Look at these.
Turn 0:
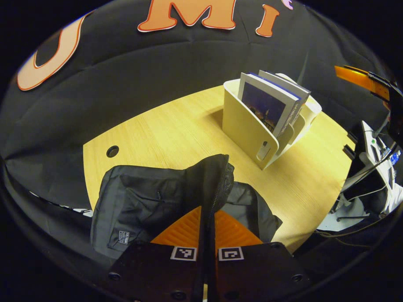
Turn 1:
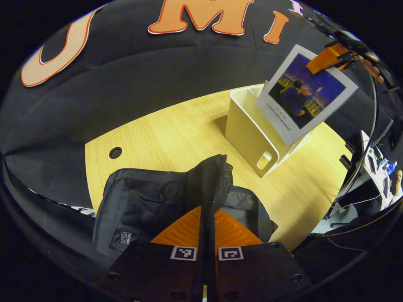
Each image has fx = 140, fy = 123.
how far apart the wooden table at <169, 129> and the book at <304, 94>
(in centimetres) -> 45.4
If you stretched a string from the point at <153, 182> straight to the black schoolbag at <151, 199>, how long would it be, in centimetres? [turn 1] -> 5.1
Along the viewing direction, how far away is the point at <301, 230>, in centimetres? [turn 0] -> 26.6
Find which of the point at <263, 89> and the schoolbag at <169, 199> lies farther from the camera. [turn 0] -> schoolbag at <169, 199>
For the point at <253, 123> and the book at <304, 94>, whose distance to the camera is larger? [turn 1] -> point at <253, 123>
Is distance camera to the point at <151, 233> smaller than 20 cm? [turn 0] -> No.
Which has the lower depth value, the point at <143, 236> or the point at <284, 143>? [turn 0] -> point at <143, 236>
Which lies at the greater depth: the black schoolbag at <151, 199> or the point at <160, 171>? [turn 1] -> point at <160, 171>
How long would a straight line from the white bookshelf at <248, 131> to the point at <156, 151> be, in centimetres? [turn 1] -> 29.8
